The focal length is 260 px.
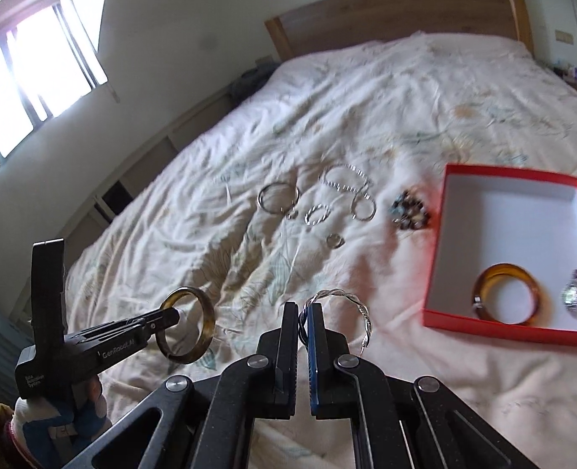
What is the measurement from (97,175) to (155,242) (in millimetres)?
1103

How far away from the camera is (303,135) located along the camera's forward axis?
60.1 centimetres

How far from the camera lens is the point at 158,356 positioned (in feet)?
0.880

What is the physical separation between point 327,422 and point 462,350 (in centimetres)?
13.2

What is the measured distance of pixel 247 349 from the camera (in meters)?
0.265

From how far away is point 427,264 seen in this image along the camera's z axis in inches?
9.80

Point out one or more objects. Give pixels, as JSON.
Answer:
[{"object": "twisted silver bracelet", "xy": [361, 306]}]

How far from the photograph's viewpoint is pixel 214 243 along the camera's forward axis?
390 millimetres

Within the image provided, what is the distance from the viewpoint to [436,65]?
0.734 metres

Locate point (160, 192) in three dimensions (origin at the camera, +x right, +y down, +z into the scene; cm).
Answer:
(-39.0, -13.0, 71.5)

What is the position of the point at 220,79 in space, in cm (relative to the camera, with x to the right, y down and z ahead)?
(-55.8, -124.3, 176.8)

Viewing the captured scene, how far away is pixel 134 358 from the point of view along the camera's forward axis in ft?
0.851

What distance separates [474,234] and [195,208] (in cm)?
47.7

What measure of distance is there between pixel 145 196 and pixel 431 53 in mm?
1312

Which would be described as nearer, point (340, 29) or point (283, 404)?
point (283, 404)

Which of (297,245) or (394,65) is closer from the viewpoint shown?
(297,245)

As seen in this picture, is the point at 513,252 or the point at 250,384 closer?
the point at 250,384

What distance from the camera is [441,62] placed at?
0.753m
